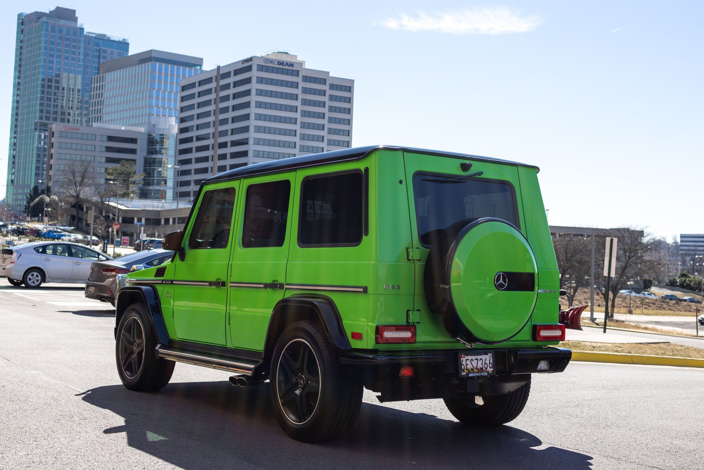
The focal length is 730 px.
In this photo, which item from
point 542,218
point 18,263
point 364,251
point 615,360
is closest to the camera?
point 364,251

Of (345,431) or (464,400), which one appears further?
(464,400)

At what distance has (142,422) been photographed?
6094mm

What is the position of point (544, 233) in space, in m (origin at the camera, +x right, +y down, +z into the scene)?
(1.67, -0.01, 6.30)

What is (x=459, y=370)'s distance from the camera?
5309 millimetres

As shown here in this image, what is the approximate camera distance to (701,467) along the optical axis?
5305mm

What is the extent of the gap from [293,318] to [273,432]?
0.97 meters

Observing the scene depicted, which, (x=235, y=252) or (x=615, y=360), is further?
(x=615, y=360)

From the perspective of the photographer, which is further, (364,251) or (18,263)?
(18,263)

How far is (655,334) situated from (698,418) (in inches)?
758

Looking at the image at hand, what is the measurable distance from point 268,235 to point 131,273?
2.64 meters

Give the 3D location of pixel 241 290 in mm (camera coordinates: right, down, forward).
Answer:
(-981, 490, 6441)

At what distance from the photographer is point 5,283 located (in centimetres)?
2667

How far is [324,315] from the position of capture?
5.32 metres

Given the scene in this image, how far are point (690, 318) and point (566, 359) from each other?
6793cm

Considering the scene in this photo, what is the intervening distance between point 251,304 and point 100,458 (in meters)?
1.86

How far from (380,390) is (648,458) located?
2.13 metres

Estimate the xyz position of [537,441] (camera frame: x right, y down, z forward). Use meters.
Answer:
(1.52, 1.69, 5.95)

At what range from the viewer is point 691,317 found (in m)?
68.9

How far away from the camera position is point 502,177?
6.15 m

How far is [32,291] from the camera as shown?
23141mm

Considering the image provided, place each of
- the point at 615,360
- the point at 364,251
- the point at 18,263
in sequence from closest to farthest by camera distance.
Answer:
1. the point at 364,251
2. the point at 615,360
3. the point at 18,263

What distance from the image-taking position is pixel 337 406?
5.19 metres
